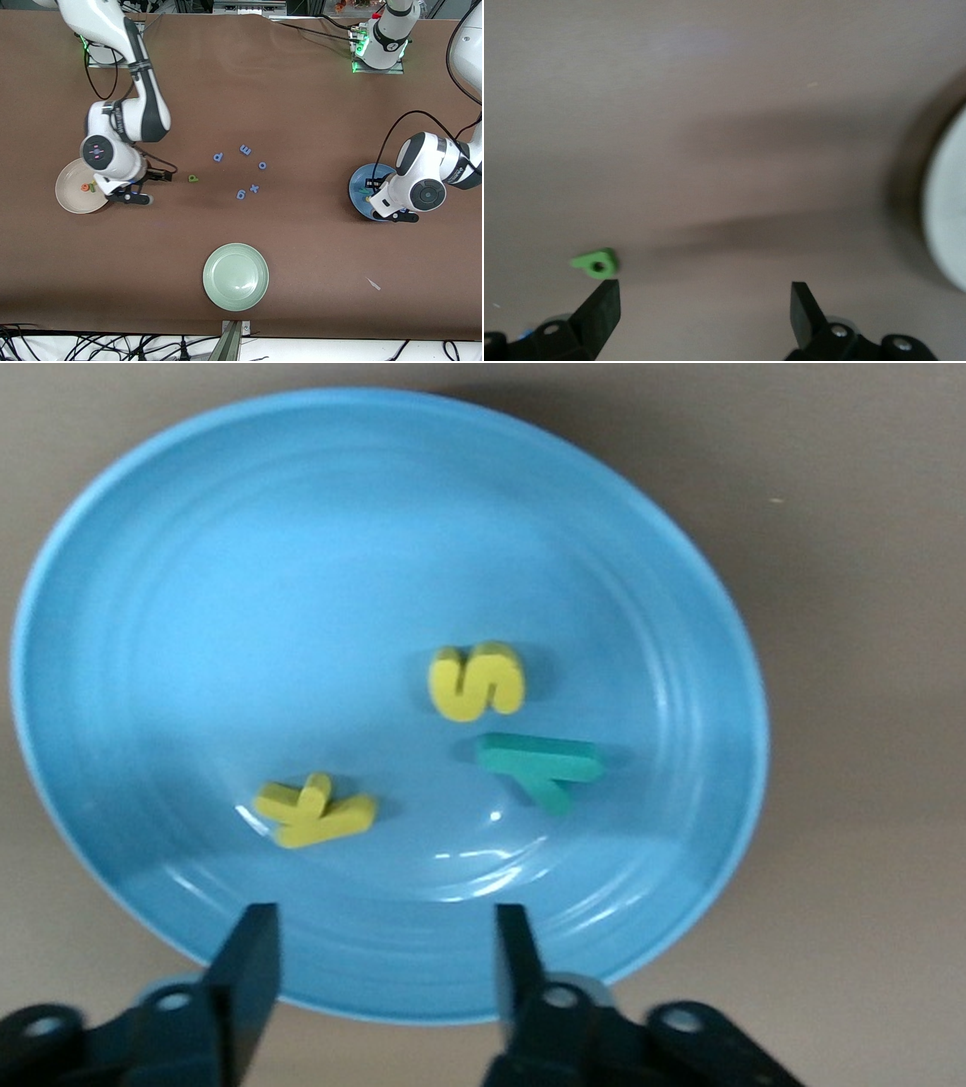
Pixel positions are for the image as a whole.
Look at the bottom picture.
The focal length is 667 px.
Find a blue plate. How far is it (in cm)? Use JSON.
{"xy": [184, 559], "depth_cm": 16.9}
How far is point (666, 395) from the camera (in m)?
0.150
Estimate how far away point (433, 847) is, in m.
0.210
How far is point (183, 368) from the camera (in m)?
0.157
